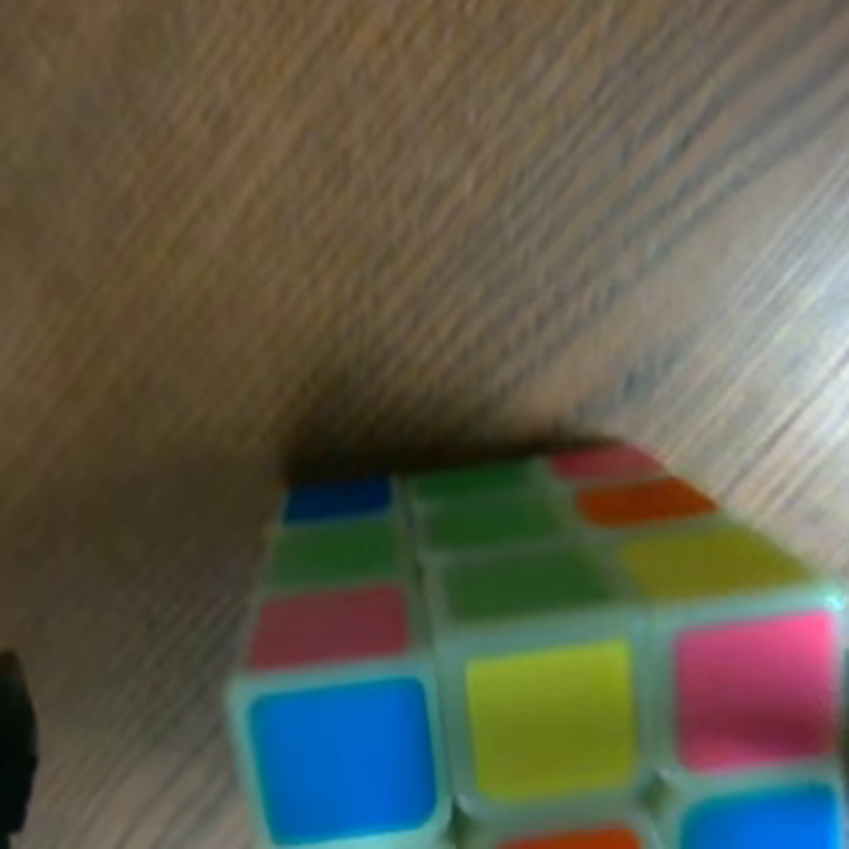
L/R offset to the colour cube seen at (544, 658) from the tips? right by 0.5 inches
